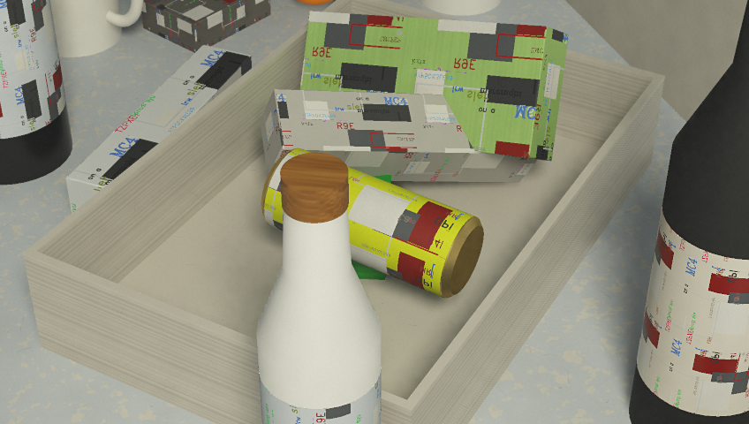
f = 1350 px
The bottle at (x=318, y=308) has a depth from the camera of 612mm.
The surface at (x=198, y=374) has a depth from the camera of 768mm.
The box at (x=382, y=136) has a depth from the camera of 896mm.
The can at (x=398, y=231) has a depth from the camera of 804mm.
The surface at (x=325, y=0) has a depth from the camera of 1175mm.
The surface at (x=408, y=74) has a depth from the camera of 943mm.
